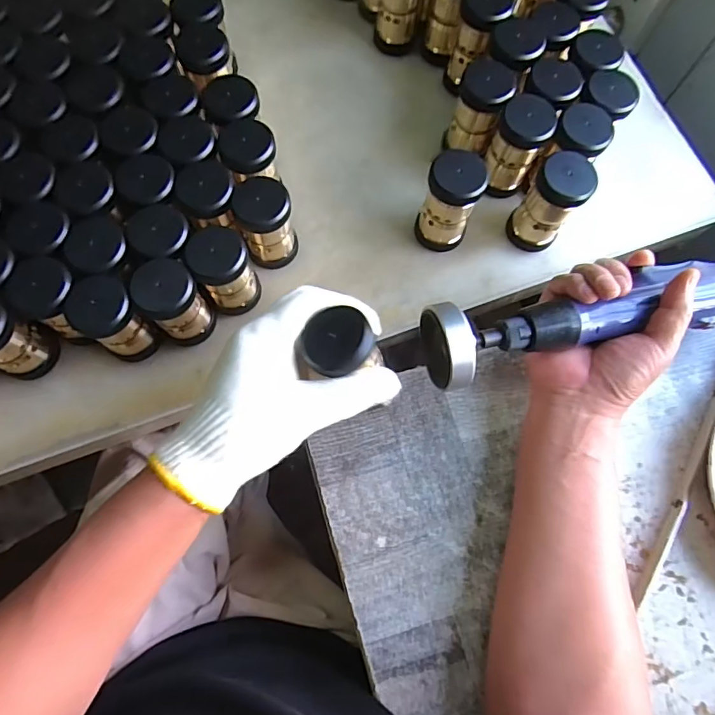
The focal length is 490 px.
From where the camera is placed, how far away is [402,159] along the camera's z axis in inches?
18.97

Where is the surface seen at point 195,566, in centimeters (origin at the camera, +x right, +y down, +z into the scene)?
(-15.4, 19.9, 46.2)

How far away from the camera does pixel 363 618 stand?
36.3cm

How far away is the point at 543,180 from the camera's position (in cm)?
37.8

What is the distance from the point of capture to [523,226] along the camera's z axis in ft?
1.417

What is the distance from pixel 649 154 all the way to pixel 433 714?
53.1 centimetres

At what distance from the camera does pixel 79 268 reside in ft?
1.165

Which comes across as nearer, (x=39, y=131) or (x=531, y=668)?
(x=531, y=668)

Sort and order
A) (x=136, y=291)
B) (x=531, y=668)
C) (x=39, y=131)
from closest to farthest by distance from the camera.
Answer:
(x=531, y=668), (x=136, y=291), (x=39, y=131)

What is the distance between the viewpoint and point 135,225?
0.367 meters

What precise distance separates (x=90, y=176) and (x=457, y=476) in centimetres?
37.6

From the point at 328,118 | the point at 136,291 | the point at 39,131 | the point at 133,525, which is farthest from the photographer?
the point at 328,118

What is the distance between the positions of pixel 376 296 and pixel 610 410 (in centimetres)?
20.8

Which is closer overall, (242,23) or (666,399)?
(666,399)

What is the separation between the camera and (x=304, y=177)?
0.464 meters

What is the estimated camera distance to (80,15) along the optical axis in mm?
425

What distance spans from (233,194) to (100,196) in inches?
3.98

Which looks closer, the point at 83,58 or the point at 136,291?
the point at 136,291

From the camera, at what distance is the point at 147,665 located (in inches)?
15.35

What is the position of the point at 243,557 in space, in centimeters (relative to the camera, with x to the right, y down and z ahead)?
(-12.0, 21.1, 51.3)

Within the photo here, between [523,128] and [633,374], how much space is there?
0.213 m

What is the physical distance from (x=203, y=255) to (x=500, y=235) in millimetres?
270

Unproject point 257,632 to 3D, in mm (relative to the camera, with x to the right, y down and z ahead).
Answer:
(-90, 247, 436)
